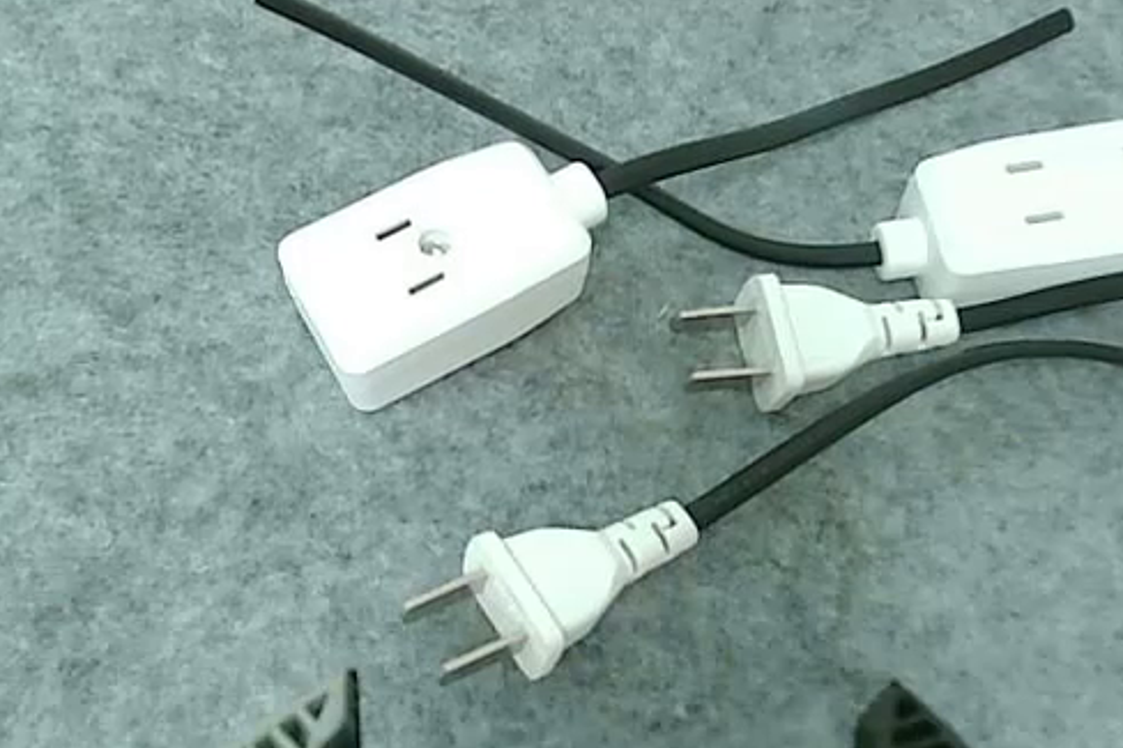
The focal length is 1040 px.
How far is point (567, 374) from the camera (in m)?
0.170
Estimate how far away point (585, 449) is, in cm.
16.7
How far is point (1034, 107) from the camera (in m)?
0.197
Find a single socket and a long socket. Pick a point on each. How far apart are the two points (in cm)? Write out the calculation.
Single socket: pixel (431, 268), depth ≈ 15.7 cm
Long socket: pixel (1064, 199), depth ≈ 17.1 cm
Gap in the image plane ≈ 10.3 cm
Depth gap = 17.1 - 15.7 = 1.4 cm
Straight-line distance = sqrt(gap in the image plane^2 + depth gap^2) = sqrt(10.3^2 + 1.4^2) = 10.4 cm
